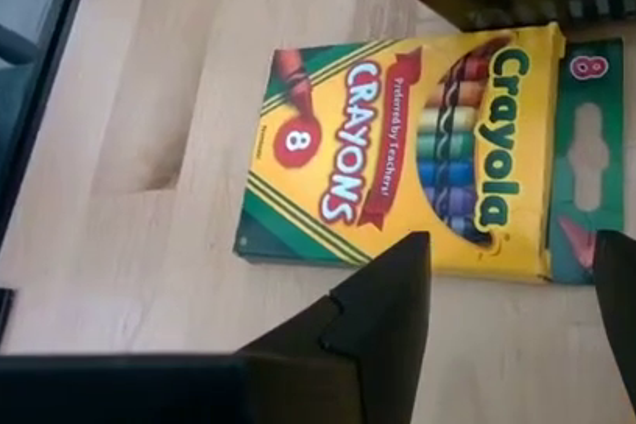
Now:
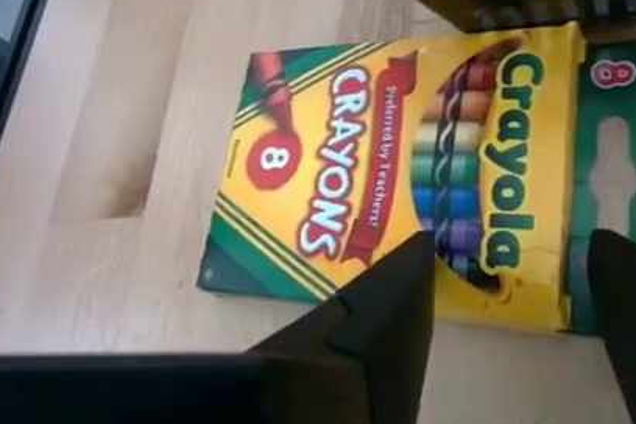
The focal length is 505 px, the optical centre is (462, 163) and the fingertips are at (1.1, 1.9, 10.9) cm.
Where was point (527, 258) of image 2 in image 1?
[514, 218]
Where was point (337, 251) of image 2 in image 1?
[354, 218]
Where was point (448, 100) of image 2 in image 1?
[447, 89]
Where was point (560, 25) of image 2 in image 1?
[543, 25]
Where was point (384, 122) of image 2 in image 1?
[393, 108]
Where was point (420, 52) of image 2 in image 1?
[423, 48]
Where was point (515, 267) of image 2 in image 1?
[503, 225]
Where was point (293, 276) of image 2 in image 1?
[318, 240]
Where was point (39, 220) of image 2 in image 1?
[80, 194]
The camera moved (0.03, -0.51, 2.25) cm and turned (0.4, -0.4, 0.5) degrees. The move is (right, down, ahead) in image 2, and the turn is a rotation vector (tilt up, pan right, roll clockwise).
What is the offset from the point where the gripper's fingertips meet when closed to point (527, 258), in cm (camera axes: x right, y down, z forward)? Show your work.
In image 1: (514, 218)
Lens distortion: small
Corrected for the turn = (514, 218) rotated by (-0.4, 0.4, -0.5) degrees = (518, 221)
Disparity in y = 221 - 258 = -37 px
Pixels from centre = 221 - 163 = 58 px
Depth = (focal length * move down - pixels from centre * move ahead) / disparity = (505 * (-0.51) - 58 * 2.25) / (-37) = (-257.55 - 130.5) / (-37) = -388.05 / (-37) = 10.5 cm
Right of the camera = (x - centre x) * depth / focal length = (527 - 462) * 10.5 / 505 = 1.4 cm
Down from the camera = (y - centre y) * depth / focal length = (258 - 163) * 10.5 / 505 = 2.0 cm
From the fingertips = (right, down, depth) - fingertips = (1.4, 2.0, 10.5) - (1.1, 1.9, 10.9) = (0.3, 0.1, -0.4) cm
Between the fingers? yes
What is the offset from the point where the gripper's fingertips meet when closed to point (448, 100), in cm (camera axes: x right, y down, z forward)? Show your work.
In image 1: (447, 89)
Lens distortion: small
Corrected for the turn = (447, 89) rotated by (-0.4, 0.4, -0.5) degrees = (450, 93)
Disparity in y = 93 - 100 = -7 px, too small to triangulate
Estimated depth: about 12.1 cm
Right of the camera = (x - centre x) * depth / focal length = (448 - 462) * 12.1 / 505 = -0.3 cm
Down from the camera = (y - centre y) * depth / focal length = (100 - 163) * 12.1 / 505 = -1.5 cm
From the fingertips = (right, down, depth) - fingertips = (-0.3, -1.5, 12.1) - (1.1, 1.9, 10.9) = (-1.4, -3.4, 1.2) cm
Between the fingers? no
